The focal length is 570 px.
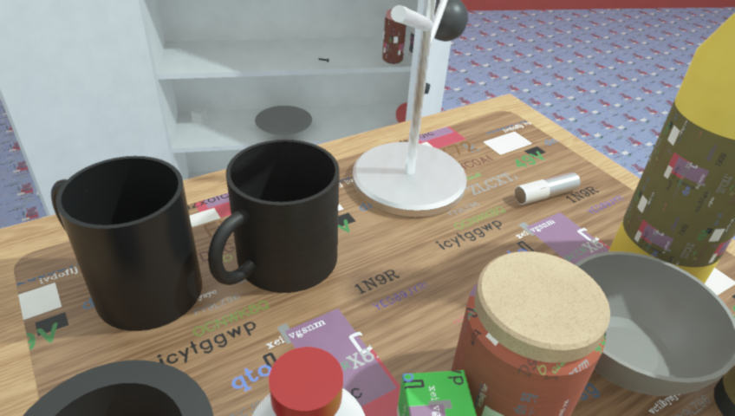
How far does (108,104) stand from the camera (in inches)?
58.96

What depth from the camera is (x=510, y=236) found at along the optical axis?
1.669ft

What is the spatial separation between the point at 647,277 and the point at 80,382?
1.281 ft

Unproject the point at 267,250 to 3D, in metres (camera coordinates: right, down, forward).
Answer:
(-0.073, 0.031, 0.416)

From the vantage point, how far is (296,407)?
0.720ft

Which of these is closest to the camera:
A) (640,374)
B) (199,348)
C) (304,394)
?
(304,394)

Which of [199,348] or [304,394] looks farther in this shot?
[199,348]

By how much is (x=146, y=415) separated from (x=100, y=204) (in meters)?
0.157

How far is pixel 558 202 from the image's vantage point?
55.1 cm

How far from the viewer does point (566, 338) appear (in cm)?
30.1

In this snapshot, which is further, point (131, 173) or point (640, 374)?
point (131, 173)

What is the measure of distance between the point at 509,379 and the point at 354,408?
105 mm

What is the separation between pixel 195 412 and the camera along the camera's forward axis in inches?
12.19

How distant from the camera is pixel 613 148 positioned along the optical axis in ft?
7.868

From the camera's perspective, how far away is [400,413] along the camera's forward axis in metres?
0.352

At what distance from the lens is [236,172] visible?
433 mm

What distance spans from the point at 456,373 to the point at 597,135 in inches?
93.20

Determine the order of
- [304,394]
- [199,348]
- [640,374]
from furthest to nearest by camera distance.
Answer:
[199,348] → [640,374] → [304,394]

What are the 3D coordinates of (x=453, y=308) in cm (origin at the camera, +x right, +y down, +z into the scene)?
(6.7, 7.7, 44.0)

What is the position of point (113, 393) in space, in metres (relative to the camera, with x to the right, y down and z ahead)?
(-0.145, 0.106, 0.326)

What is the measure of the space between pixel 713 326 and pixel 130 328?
1.342 ft

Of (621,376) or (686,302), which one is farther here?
(686,302)

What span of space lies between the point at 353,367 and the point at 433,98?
1.335m
